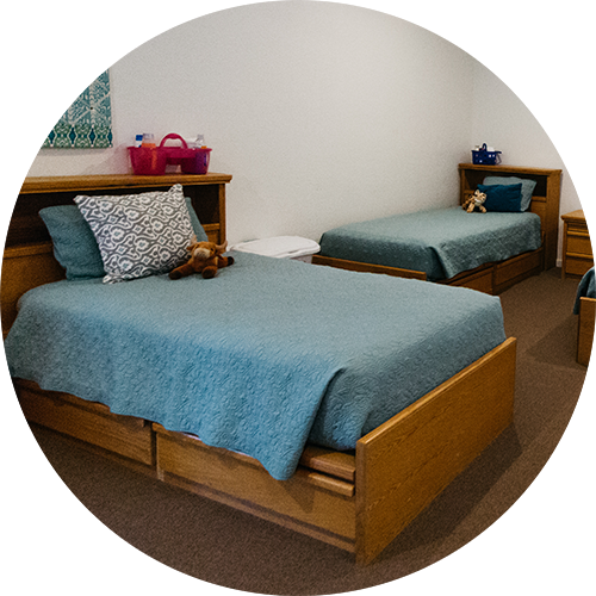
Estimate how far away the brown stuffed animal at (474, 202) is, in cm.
563.7
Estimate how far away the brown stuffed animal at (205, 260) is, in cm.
292.0
